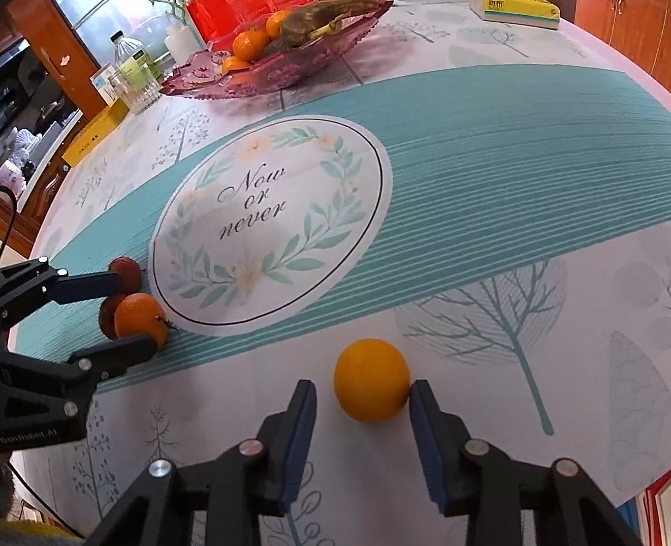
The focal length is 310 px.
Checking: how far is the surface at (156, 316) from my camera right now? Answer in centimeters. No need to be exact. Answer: 17 centimeters
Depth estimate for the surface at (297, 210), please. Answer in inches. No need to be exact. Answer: 8 inches
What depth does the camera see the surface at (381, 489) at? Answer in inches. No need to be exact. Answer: 4 inches
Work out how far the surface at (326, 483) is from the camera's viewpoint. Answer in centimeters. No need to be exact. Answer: 12 centimeters
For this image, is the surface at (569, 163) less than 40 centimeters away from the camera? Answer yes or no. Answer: yes
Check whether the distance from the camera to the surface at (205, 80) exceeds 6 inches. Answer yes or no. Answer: yes
